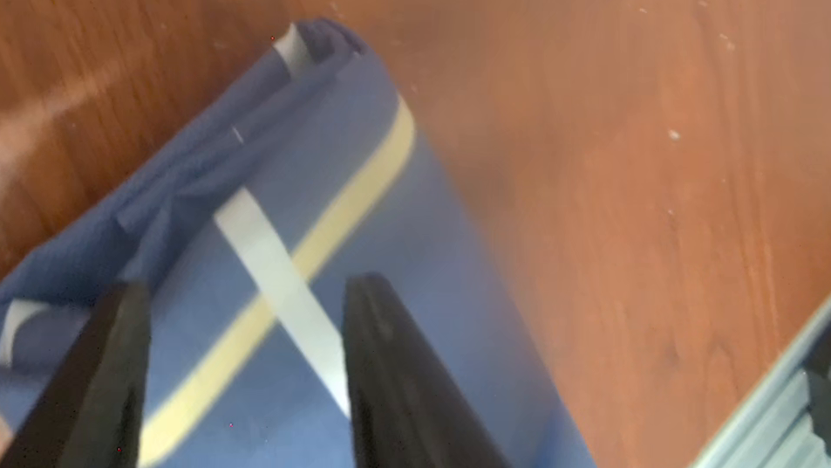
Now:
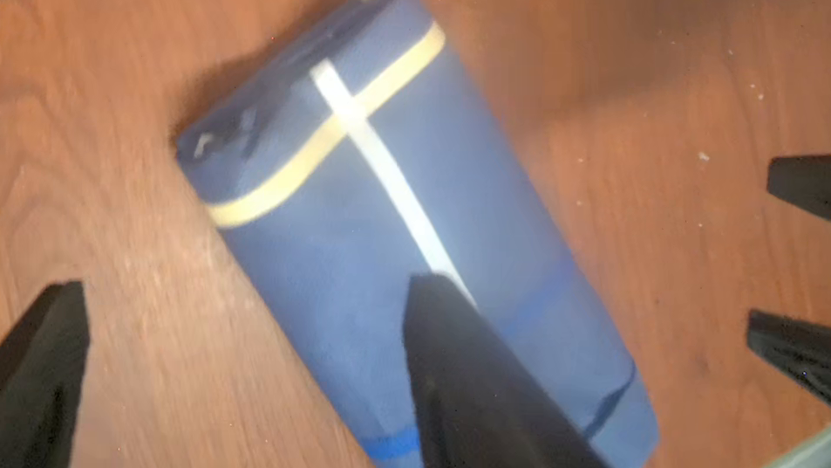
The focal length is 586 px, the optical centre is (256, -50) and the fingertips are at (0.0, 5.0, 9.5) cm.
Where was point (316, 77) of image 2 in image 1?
[227, 228]
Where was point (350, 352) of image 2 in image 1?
out of view
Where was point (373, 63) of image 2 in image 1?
[318, 190]
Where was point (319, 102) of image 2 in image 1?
[236, 274]
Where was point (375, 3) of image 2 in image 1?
[315, 79]
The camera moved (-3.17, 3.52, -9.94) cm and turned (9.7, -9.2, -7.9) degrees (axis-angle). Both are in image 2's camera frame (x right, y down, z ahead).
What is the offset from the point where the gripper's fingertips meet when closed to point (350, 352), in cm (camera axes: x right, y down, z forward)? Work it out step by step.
In image 1: out of view, so can't triangulate
Depth ≈ 20.4 cm
Right of the camera ≈ 3.3 cm
Down from the camera ≈ 13.1 cm
Offset = (right, down, depth) − fingertips = (3.3, 13.1, 20.4) − (0.0, 5.0, 9.5) = (3.3, 8.1, 10.9) cm
Would closing now pinch that exact spot? no
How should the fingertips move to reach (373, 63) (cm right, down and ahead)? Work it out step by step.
In image 1: (318, 190)
Lens distortion: small
Without the rotation = (318, 190) rotated by (-9.7, 9.2, 7.9) degrees = (380, 339)
Shift in y = 339 − 63 = 276 px
Pixels from centre = 339 − (-50) = 389 px
Depth = (focal length × move down − pixels from centre × move ahead) ÷ shift = (586 × 3.52 − 389 × (-9.94)) ÷ 276 = (2062.72 − (-3866.66)) ÷ 276 = 5929.38 ÷ 276 = 21.5 cm
Right of the camera ≈ 4.3 cm
Down from the camera ≈ 3.9 cm
Offset = (right, down, depth) − fingertips = (4.3, 3.9, 21.5) − (0.0, 5.0, 9.5) = (4.3, -1.1, 12.0) cm
Would closing now pinch that exact spot? no
